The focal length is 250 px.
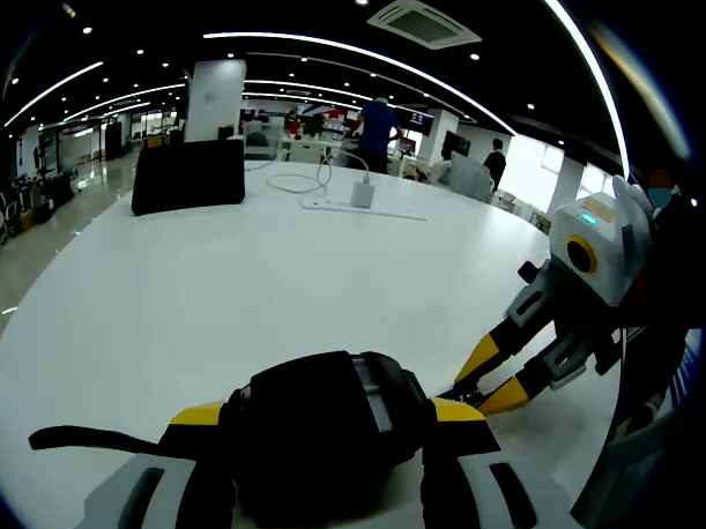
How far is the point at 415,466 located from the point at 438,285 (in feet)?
0.762

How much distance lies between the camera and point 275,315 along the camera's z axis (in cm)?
20.3

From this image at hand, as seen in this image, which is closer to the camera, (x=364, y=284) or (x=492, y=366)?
(x=492, y=366)

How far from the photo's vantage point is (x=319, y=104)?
224.69 inches

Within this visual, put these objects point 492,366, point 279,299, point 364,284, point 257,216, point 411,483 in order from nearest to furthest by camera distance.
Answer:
1. point 411,483
2. point 492,366
3. point 279,299
4. point 364,284
5. point 257,216

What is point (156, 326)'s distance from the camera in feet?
0.503

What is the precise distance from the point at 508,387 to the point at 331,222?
1.170ft

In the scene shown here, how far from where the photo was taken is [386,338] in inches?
8.24

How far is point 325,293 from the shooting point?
244 millimetres

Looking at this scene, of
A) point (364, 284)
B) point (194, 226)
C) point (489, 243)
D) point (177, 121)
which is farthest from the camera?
point (177, 121)

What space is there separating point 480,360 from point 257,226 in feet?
1.083

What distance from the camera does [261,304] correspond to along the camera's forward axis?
21.1cm

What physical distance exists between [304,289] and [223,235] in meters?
0.159

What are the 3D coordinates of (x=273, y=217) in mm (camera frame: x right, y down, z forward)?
(-130, -79, 385)

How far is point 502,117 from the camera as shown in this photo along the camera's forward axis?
430.6 centimetres

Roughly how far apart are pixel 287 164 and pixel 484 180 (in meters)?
1.429

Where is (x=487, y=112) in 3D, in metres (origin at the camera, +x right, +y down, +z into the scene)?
(3.164, -3.594, 4.300)

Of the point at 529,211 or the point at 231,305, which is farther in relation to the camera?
the point at 529,211

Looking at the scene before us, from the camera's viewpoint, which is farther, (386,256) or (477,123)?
(477,123)

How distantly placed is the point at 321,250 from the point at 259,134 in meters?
2.871

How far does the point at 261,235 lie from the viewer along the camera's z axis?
1.071 feet

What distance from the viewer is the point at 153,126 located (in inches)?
144.61

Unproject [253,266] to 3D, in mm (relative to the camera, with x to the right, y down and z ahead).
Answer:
(-111, 1, 259)
